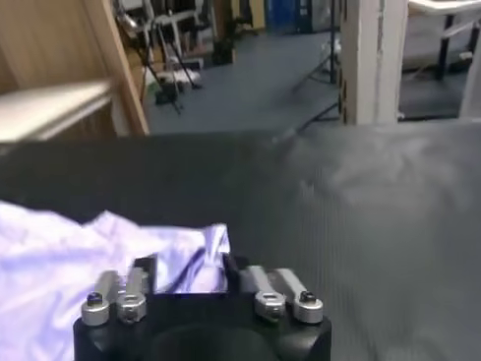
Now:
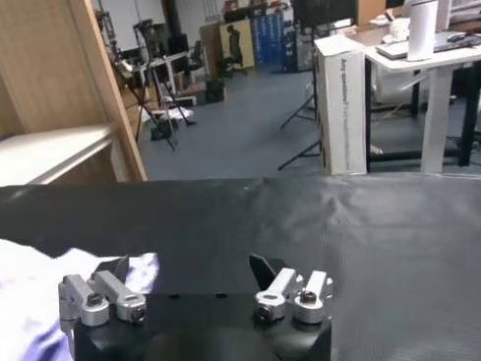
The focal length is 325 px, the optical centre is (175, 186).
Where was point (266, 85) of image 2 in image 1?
[277, 46]
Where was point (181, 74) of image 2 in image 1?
[187, 35]
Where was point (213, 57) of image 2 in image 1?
[222, 17]
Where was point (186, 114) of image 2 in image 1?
[192, 77]
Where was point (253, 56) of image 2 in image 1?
[264, 16]
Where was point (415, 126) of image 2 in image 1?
[441, 89]
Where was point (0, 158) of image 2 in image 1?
out of view
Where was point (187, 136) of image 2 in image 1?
[193, 99]
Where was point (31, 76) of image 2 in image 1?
[24, 26]
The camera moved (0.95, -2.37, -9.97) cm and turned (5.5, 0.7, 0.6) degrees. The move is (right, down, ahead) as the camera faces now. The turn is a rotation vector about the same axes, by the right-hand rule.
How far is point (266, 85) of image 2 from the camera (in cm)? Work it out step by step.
In image 1: (277, 46)
Lens distortion: small
With the camera's turn undone = (277, 46) rotated by (-5.5, -0.7, -0.6) degrees = (268, 81)
Shift in y = 81 − 85 = -4 px, too small to triangulate
Depth ≈ 528.5 cm
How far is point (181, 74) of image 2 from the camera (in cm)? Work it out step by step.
In image 1: (187, 35)
Lens distortion: small
With the camera's turn undone = (187, 35) rotated by (-5.5, -0.7, -0.6) degrees = (181, 71)
Shift in y = 71 − 74 = -3 px, too small to triangulate
Depth ≈ 568.8 cm
